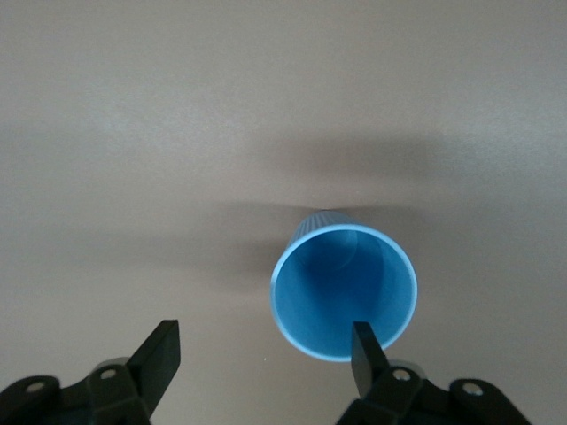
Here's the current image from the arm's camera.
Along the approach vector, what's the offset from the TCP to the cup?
12.7 centimeters
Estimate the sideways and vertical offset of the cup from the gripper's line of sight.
5.7 centimeters to the right and 0.2 centimeters up
